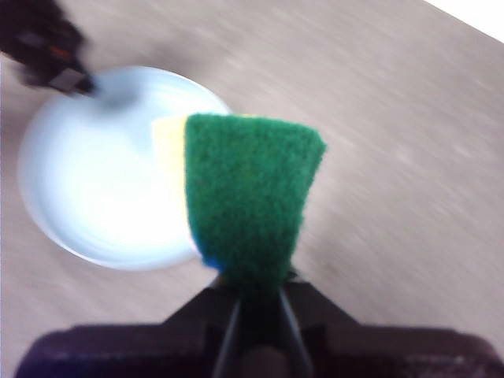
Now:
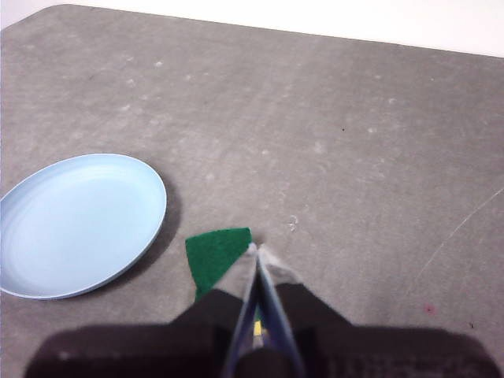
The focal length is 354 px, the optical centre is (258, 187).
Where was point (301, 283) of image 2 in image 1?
on the gripper
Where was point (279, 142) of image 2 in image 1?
[362, 131]
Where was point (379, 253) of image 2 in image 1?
[439, 296]
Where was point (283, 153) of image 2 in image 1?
[364, 146]
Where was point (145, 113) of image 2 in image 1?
[220, 43]
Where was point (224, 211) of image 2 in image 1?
hidden
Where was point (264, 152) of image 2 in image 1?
[344, 139]
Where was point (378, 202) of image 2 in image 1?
[450, 238]
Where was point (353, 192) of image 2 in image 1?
[427, 218]
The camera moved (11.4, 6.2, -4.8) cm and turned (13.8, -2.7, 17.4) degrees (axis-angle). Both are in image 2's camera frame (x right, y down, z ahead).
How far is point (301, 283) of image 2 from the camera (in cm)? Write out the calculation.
Match in image 1: it moves with the camera, so can't triangulate
Estimated depth ≈ 9.9 cm
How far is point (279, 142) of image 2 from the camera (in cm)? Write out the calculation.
Match in image 1: (362, 131)
Lens distortion: small
Corrected for the turn = (362, 131) rotated by (-13.8, 2.7, -17.4) degrees = (369, 184)
Disparity in x = 369 - 279 = 90 px
Pixels from centre = 369 - 258 = 111 px
Depth = (focal length · move right - pixels from centre · move ahead) / disparity = (354 · 11.4 - 111 · (-4.8)) / 90 = (4035.6 - (-532.8)) / 90 = 4568.4 / 90 = 50.8 cm
